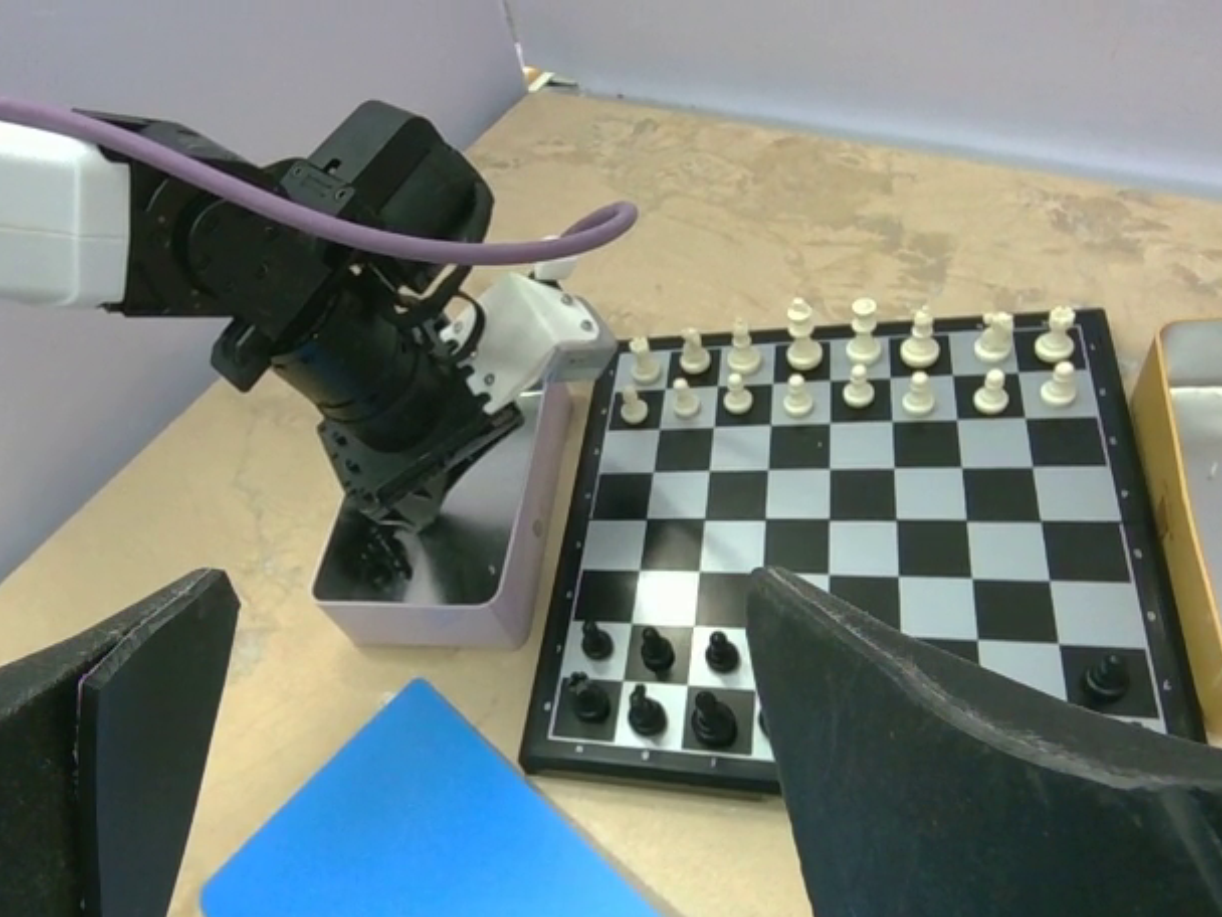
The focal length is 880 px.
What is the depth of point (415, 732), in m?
0.46
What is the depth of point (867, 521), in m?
0.44
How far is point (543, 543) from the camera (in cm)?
50.0
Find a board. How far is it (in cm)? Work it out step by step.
Pixel: (961, 517)
Opposite edges: (556, 574), (1155, 536)
Size in the image = sqrt((1155 - 556)^2 + (574 - 536)^2) = 600 px
Real size: about 28.1 cm
Depth = focal length * real size / size in the image = 880 * 28.1 / 600 = 41.2 cm
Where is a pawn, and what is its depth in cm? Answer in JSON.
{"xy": [861, 391], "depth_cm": 47.8}
